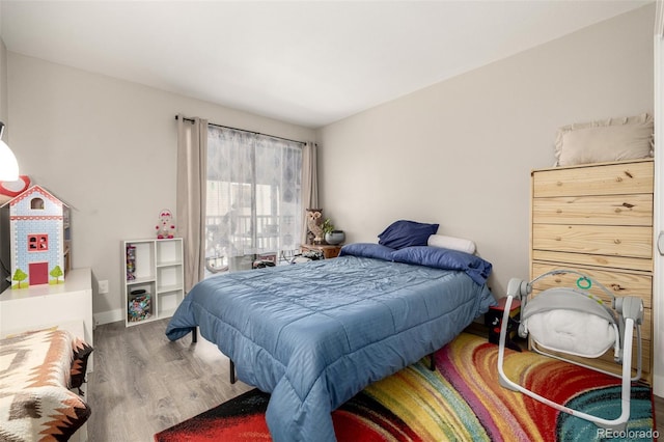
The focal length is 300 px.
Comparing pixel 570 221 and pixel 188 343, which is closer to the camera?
pixel 570 221

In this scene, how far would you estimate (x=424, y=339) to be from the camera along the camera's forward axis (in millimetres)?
1918

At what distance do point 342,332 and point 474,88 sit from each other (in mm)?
2925

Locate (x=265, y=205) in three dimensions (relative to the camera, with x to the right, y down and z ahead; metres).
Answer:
(-0.99, -0.22, 4.37)

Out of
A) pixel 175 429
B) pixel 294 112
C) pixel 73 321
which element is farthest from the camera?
pixel 294 112

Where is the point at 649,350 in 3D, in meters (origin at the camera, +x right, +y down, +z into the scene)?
(2.10, 0.85, 1.96)

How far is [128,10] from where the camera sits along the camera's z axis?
215cm

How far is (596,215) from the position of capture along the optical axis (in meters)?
2.12

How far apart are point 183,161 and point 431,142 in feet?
9.84

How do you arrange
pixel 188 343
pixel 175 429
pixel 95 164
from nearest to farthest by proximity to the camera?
pixel 175 429 < pixel 188 343 < pixel 95 164

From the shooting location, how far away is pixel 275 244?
4.49 m

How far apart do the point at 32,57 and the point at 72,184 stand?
121cm

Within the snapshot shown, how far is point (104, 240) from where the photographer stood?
10.5 feet

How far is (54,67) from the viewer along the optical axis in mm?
2908

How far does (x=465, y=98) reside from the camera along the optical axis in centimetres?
319

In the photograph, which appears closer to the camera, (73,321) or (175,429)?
(175,429)

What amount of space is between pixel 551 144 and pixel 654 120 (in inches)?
27.0

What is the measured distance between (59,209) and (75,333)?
1.16 meters

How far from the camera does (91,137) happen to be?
10.2 ft

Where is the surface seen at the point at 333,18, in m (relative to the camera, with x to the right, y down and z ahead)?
(0.01, -1.53, 2.24)

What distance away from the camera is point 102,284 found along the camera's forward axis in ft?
10.4

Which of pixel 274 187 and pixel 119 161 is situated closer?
pixel 119 161

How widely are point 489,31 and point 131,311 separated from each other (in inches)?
170
